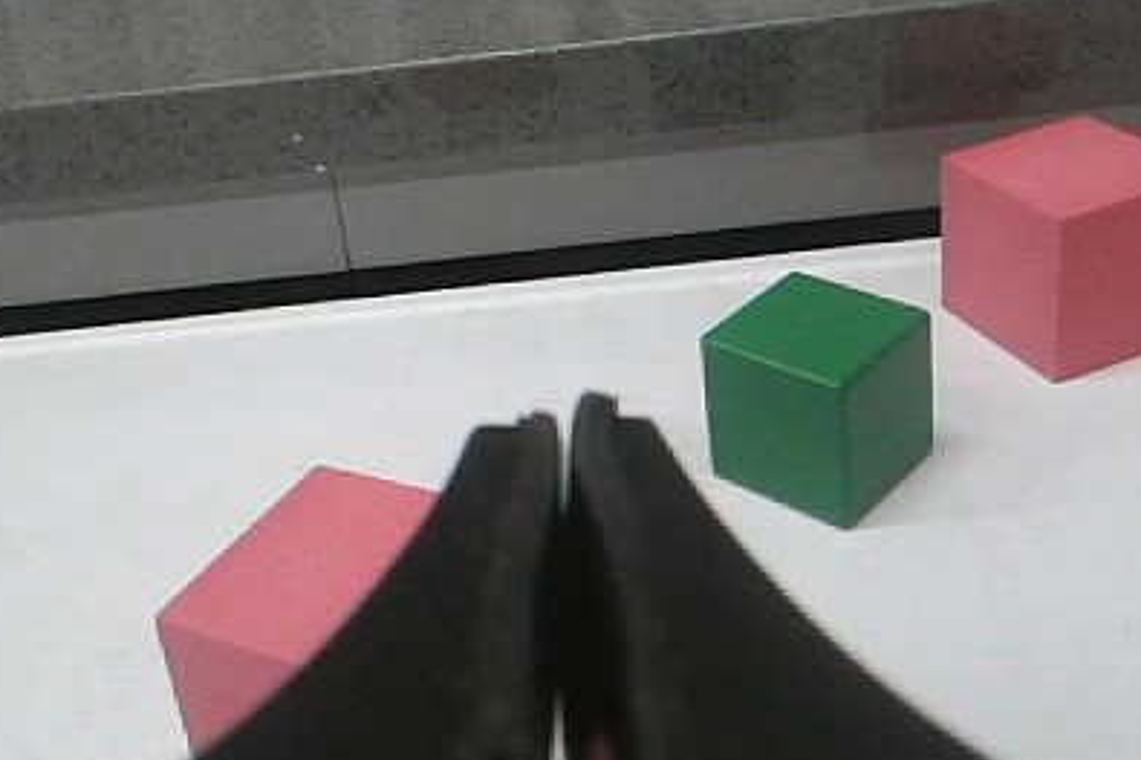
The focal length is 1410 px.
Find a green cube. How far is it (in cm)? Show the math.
Position in the image: (818, 365)
Opposite edges: (817, 278), (817, 515)
Span in pixels = 515 - 278 = 237 px
Real span: about 7.0 cm
Depth = focal length * real span / span in pixels = 1410 * 7.0 / 237 = 41.6 cm
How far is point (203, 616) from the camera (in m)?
0.311
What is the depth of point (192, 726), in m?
0.325
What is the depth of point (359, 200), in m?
0.557
